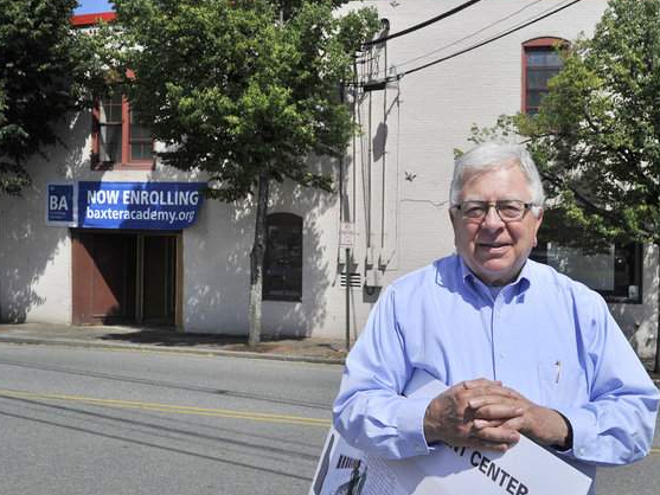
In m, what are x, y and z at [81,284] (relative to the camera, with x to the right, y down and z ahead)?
(-6.43, 0.97, 20.35)

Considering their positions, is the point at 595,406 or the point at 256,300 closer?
the point at 595,406

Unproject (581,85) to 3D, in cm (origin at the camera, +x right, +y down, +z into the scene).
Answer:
(413, -266, 1276)

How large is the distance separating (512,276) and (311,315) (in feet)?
51.8

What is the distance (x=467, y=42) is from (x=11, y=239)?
503 inches

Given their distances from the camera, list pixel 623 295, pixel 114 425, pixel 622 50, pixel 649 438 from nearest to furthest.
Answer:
pixel 649 438 → pixel 114 425 → pixel 622 50 → pixel 623 295

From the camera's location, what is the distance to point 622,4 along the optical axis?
1297cm

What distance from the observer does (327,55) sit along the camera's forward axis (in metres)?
14.4

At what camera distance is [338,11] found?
1776 cm

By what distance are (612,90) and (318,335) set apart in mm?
8314

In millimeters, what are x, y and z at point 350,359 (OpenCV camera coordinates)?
(59, 325, 2257)

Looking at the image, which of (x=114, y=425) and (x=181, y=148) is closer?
(x=114, y=425)

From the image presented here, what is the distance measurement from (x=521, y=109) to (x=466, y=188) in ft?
48.7

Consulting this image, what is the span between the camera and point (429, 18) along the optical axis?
1698 cm

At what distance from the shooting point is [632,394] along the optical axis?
83.7 inches

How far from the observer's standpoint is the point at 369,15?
1496 cm

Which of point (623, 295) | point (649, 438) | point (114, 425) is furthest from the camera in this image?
point (623, 295)

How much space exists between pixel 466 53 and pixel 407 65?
1331mm

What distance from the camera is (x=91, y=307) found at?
20536mm

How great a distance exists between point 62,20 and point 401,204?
28.6ft

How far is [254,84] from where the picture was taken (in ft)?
45.3

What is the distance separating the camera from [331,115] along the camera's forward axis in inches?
597

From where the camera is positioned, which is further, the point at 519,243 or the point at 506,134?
the point at 506,134
